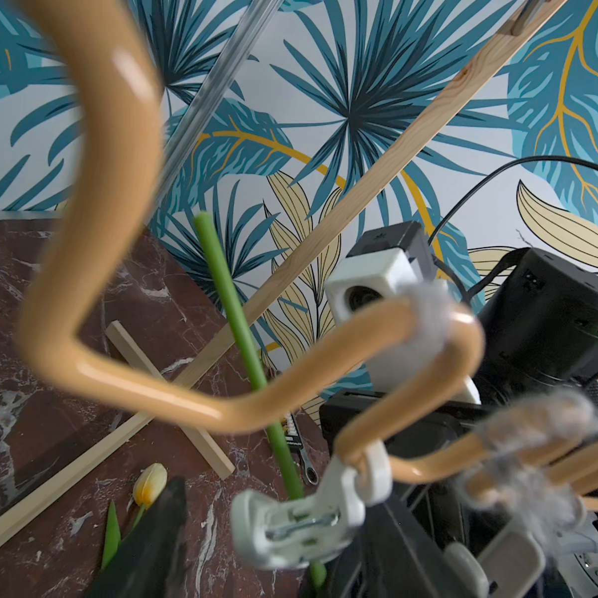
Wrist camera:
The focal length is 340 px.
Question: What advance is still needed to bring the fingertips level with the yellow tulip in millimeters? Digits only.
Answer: 191

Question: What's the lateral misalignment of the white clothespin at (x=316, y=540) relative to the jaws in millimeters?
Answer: right by 11

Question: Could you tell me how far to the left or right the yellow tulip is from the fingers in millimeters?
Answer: left by 141

